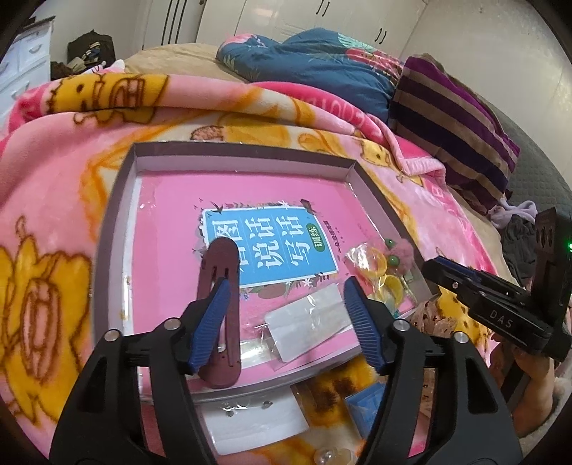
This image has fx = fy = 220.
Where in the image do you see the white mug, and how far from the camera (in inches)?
Not in this picture.

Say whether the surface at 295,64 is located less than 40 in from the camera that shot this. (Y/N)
Y.

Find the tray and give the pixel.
114,229

